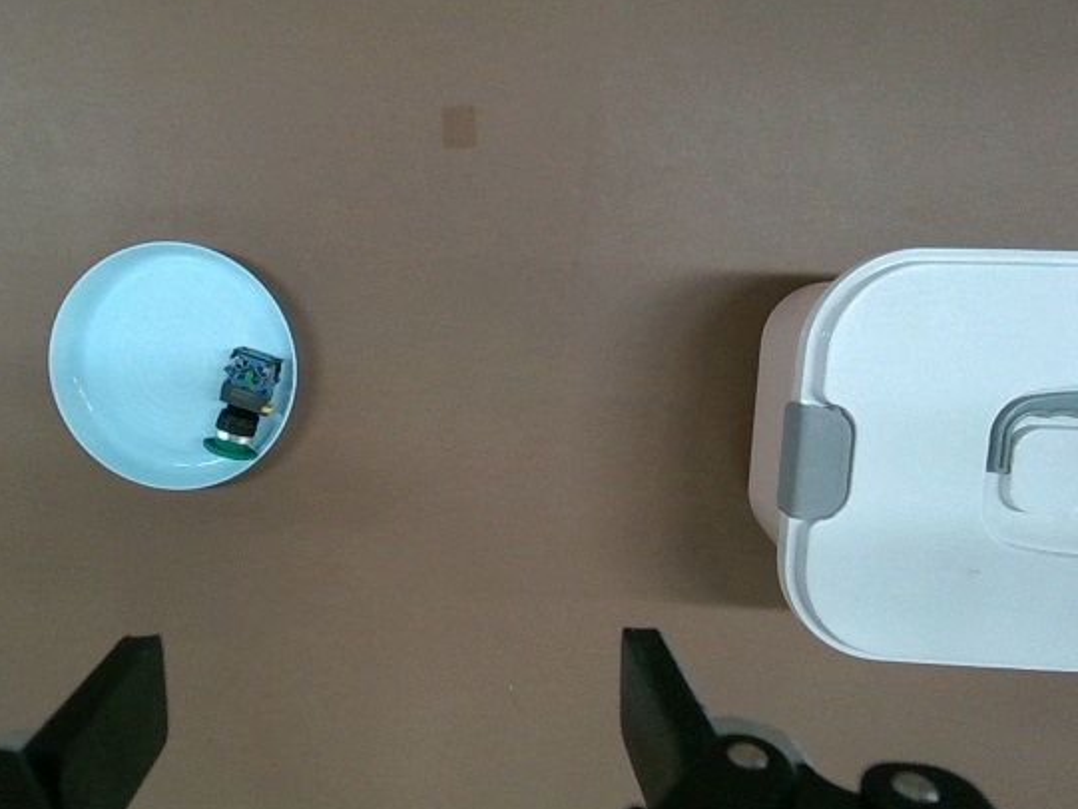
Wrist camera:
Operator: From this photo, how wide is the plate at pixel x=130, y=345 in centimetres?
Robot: 18.4
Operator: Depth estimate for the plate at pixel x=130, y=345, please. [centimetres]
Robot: 58.4
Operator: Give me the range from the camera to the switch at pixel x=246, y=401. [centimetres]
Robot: 55.6
